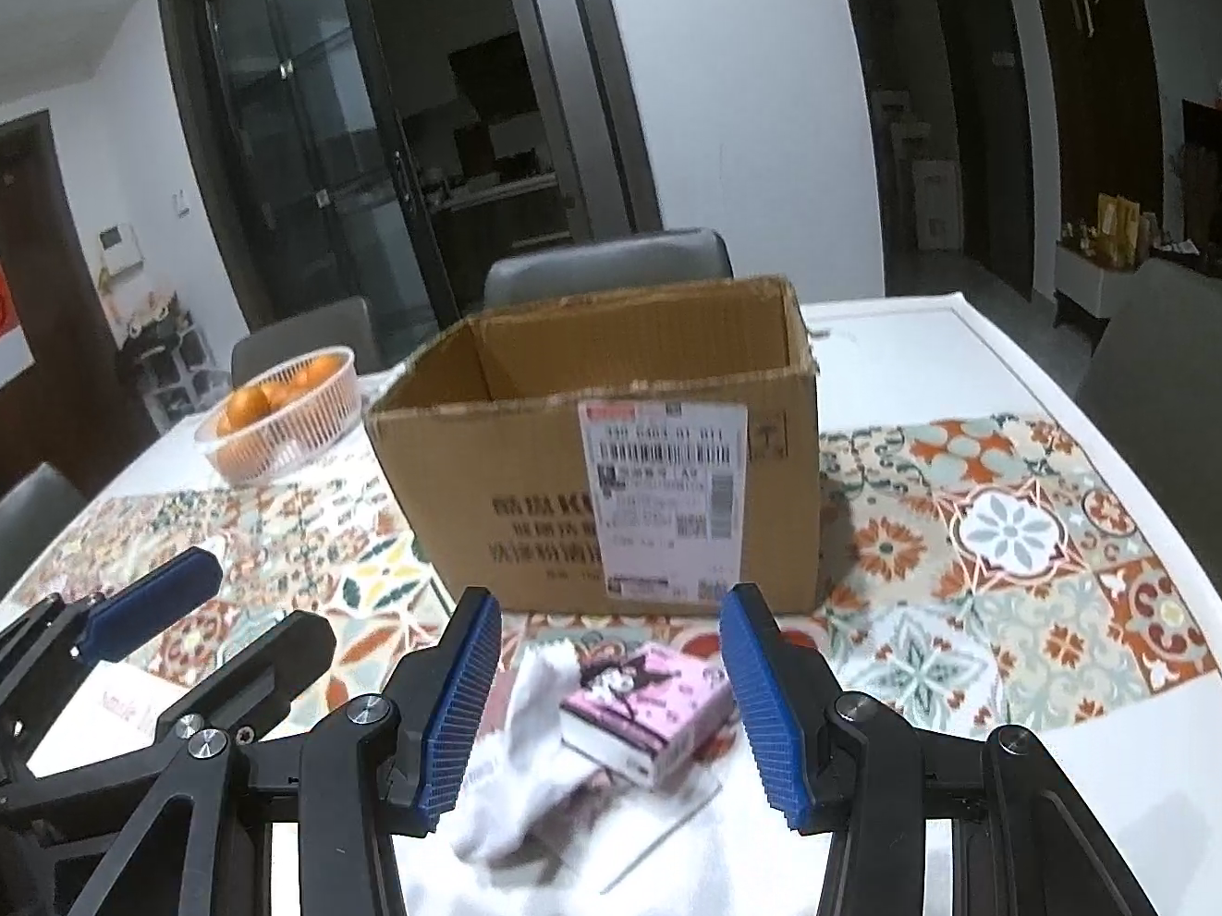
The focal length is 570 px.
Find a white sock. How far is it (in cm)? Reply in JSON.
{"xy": [517, 764], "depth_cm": 21.5}
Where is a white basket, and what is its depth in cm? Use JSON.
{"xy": [282, 414], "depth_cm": 57.3}
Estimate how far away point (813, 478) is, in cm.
24.5
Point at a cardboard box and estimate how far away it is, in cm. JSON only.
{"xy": [600, 449], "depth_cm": 25.8}
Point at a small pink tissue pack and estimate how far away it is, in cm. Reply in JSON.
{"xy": [647, 714], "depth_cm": 22.2}
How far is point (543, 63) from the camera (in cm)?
141.1
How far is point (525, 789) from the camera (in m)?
0.206
